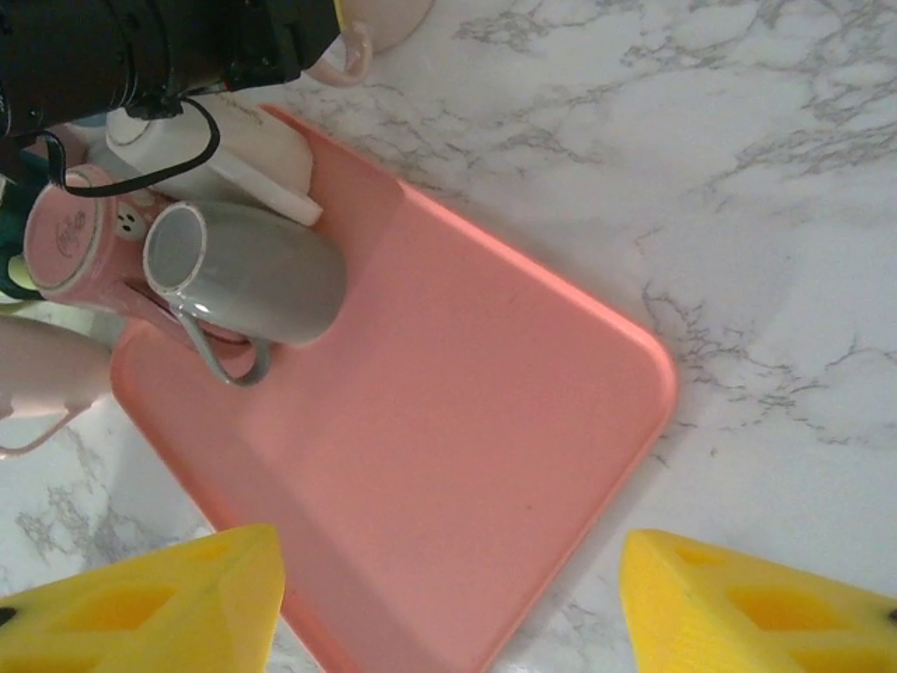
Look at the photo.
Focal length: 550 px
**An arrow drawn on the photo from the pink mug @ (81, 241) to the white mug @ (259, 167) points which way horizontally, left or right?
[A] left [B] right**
[B] right

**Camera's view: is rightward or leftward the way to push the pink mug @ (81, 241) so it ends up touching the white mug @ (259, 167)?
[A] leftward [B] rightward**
[B] rightward

